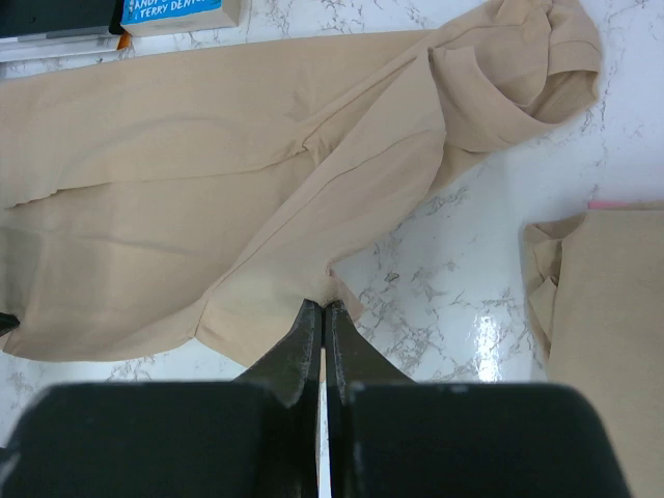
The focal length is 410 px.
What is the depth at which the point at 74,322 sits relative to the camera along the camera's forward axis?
0.446m

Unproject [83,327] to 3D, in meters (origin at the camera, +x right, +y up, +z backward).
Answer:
(-0.271, -0.085, -0.441)

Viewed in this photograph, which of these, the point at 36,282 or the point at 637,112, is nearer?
the point at 637,112

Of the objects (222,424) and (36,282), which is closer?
(222,424)

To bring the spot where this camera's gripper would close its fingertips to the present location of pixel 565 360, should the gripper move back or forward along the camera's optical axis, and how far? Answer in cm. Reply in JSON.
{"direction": "forward", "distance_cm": 12.2}

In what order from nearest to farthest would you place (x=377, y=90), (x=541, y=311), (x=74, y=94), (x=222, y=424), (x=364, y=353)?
(x=222, y=424)
(x=364, y=353)
(x=541, y=311)
(x=377, y=90)
(x=74, y=94)

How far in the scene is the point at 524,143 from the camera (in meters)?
0.329

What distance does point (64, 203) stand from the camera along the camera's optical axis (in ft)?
1.513

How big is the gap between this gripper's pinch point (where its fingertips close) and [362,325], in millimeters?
214

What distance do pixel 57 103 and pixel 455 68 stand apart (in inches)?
17.38

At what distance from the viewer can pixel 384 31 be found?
370mm

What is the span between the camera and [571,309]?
0.883ft

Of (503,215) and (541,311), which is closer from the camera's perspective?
(541,311)

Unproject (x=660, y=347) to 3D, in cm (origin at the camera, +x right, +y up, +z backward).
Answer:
(20.9, -6.1, -25.4)

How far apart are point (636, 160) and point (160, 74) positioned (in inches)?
17.66

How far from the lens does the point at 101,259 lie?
441 millimetres

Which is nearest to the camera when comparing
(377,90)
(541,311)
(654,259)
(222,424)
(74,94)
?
(222,424)

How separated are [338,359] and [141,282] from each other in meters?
0.389

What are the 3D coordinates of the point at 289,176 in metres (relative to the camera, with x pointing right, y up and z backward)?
(-0.038, 0.068, -0.381)

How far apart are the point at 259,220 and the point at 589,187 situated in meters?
0.280

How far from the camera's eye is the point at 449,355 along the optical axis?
0.333m

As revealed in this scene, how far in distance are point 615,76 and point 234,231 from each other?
13.65 inches

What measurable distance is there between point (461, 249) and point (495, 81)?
135 millimetres

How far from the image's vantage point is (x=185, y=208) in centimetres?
41.4

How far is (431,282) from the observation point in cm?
34.2

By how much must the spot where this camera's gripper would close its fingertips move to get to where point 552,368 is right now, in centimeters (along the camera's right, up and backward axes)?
(15.4, -6.1, -12.7)

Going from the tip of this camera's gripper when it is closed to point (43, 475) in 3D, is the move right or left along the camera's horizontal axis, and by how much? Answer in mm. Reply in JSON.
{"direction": "left", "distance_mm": 19}
